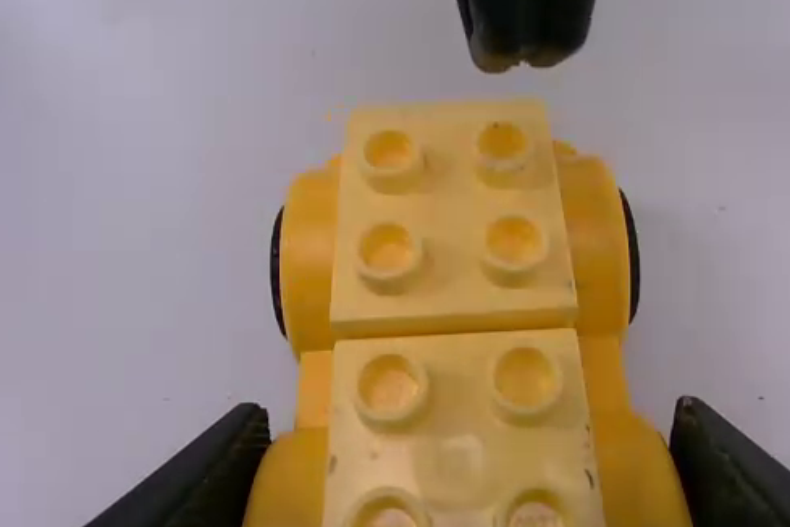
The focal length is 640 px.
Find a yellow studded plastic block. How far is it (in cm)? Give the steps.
Pixel: (462, 480)
Opposite edges: (328, 457), (593, 457)
Span in pixels = 593 - 328 = 265 px
Physical span ≈ 3.1 cm
Distance = focal length · physical span / span in pixels = 640 · 3.1 / 265 = 7.5 cm
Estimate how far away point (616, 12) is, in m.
0.179
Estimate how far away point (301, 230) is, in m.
0.099
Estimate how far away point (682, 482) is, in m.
0.086
